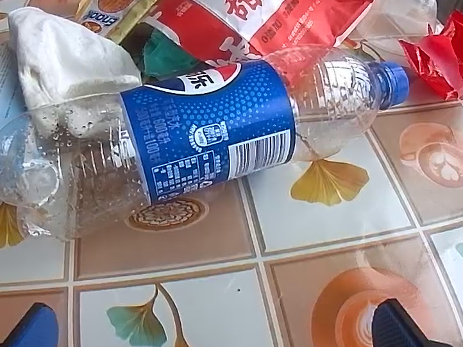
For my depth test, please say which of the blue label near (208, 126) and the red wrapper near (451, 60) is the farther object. The red wrapper.
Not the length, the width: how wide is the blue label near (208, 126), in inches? Approximately 3.0 in.
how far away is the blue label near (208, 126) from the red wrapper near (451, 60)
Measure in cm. Approximately 22.8 cm.
